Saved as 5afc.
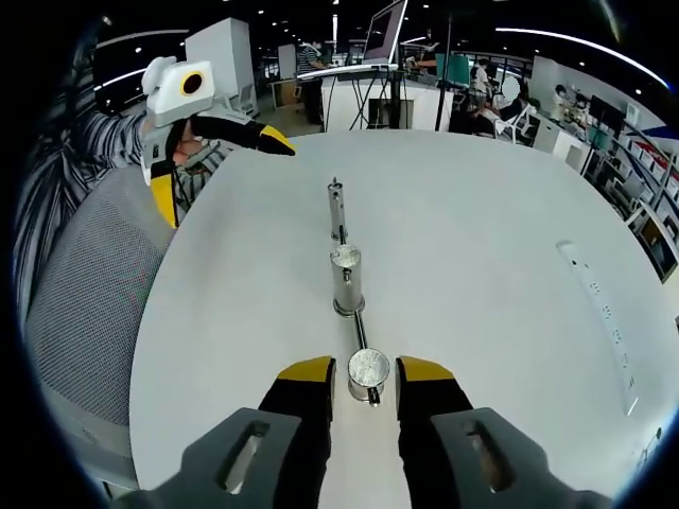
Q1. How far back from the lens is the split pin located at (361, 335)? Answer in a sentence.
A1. As far as I can tell, the split pin located at (361, 335) is 16.2 centimeters from the camera.

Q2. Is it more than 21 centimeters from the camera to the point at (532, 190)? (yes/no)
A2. Yes

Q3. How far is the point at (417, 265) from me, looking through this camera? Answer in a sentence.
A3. The point at (417, 265) is at a depth of 21.7 centimeters.

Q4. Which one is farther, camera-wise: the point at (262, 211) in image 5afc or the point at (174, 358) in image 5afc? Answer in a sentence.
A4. Given the point at (262, 211) in image 5afc and the point at (174, 358) in image 5afc, the farther one from the lens is the point at (262, 211) in image 5afc.

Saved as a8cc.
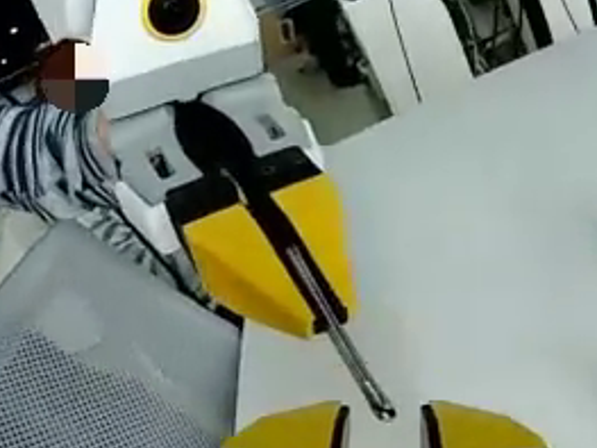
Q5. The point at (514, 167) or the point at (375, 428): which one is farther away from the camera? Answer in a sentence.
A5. Ranking the point at (514, 167) and the point at (375, 428) by depth, the farther comes out as the point at (514, 167).

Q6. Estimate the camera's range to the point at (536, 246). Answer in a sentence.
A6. The z-distance from the camera to the point at (536, 246) is 27.7 centimeters.

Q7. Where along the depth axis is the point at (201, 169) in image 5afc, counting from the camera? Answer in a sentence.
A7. The camera is separated from the point at (201, 169) in image 5afc by 67.7 centimeters.

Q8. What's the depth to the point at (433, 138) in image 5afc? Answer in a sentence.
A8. The estimated depth of the point at (433, 138) in image 5afc from the camera is 47.0 centimeters.

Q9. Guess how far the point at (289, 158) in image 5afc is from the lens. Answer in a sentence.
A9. The distance from the camera to the point at (289, 158) in image 5afc is 39.8 centimeters.

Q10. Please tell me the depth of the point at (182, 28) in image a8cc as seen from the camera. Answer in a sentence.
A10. The photo places the point at (182, 28) in image a8cc at a depth of 18.2 centimeters.

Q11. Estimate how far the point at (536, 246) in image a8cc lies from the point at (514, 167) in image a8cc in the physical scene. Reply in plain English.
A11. Straight-line distance, the point at (514, 167) in image a8cc to the point at (536, 246) in image a8cc: 10.4 centimeters.

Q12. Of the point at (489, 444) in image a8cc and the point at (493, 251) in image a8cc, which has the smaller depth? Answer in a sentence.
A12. In the comparison between the point at (489, 444) in image a8cc and the point at (493, 251) in image a8cc, the closer to the camera is the point at (489, 444) in image a8cc.

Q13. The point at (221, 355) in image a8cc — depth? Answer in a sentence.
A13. Measured from the camera, the point at (221, 355) in image a8cc is 34.1 centimeters away.

